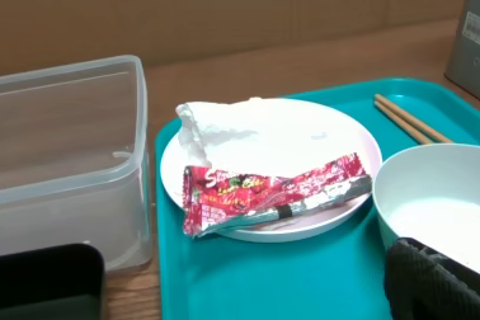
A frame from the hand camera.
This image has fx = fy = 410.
Q: Suppose the plate at (339, 132) gets bumped rightward in the photo. Does that move it toward the centre?
A: no
Q: Suppose the white bowl at (452, 172) and a cup placed at the exact middle of the image trade positions. Which way does the white bowl at (452, 172) travel, left or right?
A: left
Q: Turning the picture 90 degrees anticlockwise into portrait, which half would hold the plate at (339, 132), the top or bottom?
A: top
